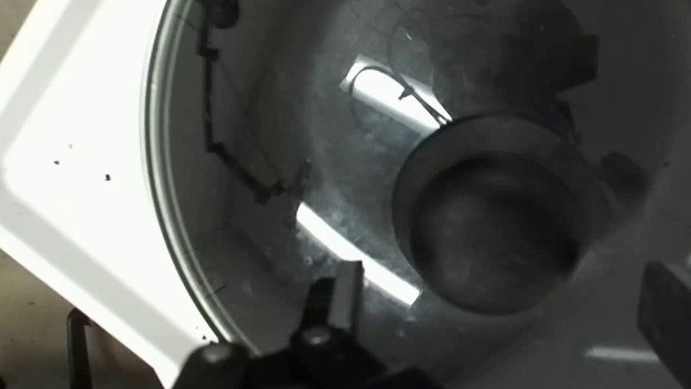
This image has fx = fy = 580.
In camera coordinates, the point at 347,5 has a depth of 11.7 in.
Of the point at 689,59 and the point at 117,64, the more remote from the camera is the point at 117,64.
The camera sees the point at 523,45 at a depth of 11.4 in.
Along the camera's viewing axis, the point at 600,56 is 11.0 in out.
